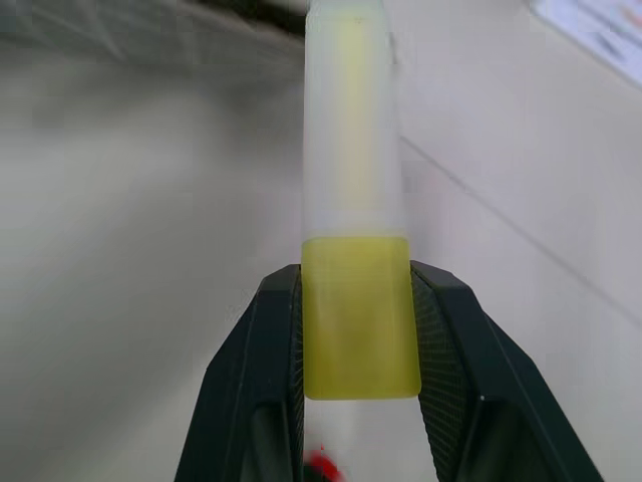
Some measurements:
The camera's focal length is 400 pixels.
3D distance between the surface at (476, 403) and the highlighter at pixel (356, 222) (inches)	2
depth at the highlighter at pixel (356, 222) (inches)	4
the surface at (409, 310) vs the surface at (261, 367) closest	surface at (261, 367)
